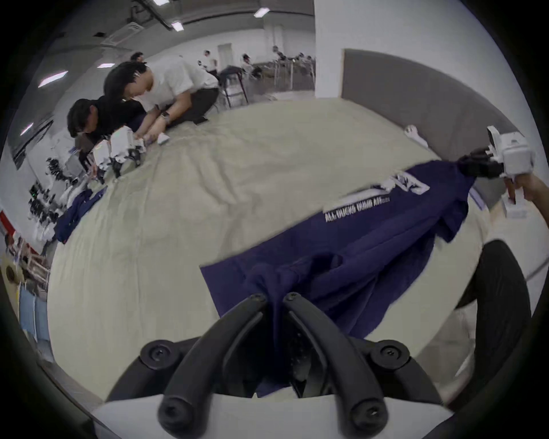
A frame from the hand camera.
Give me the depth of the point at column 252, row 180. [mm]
338
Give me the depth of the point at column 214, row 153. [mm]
416
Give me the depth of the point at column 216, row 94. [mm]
890
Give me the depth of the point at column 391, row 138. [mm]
486
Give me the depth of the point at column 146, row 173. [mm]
399
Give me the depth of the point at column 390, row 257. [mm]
170
